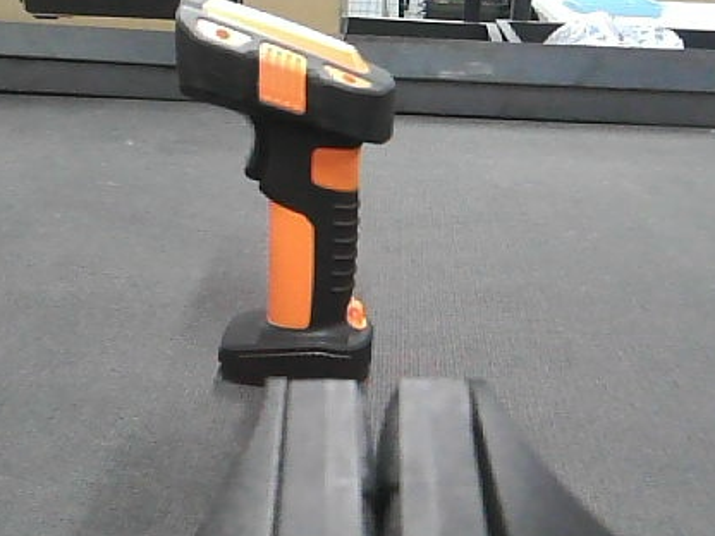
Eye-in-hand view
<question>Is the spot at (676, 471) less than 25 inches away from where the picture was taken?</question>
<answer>yes</answer>
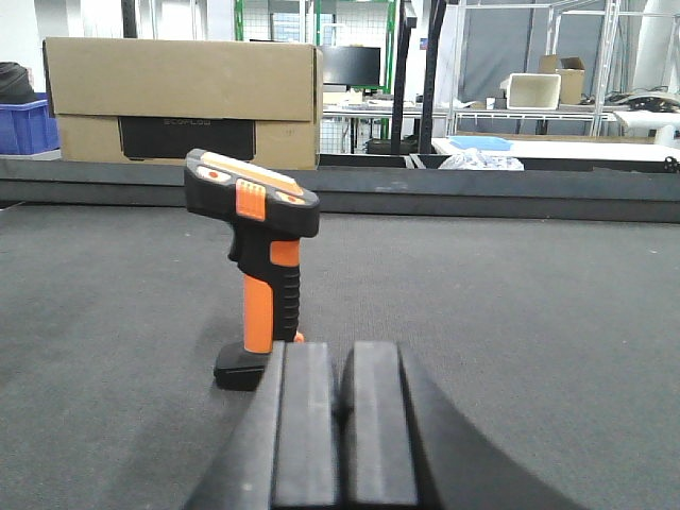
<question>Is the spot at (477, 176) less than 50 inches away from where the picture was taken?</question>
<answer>yes</answer>
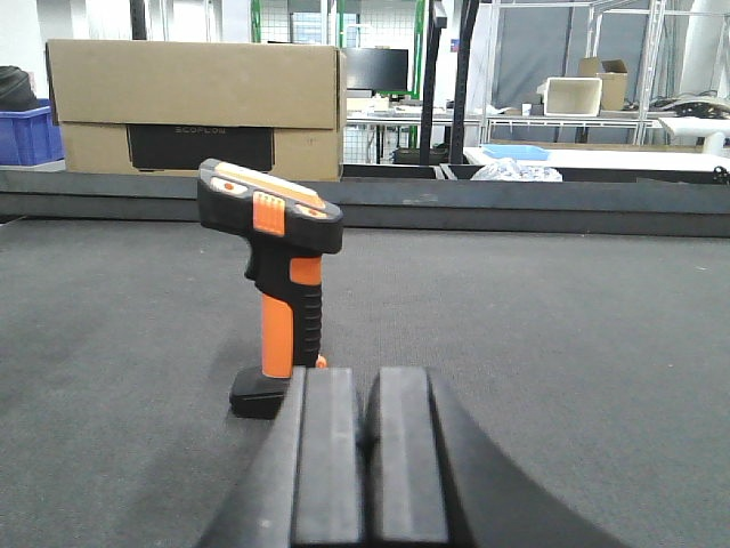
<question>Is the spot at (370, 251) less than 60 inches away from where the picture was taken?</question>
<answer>yes</answer>
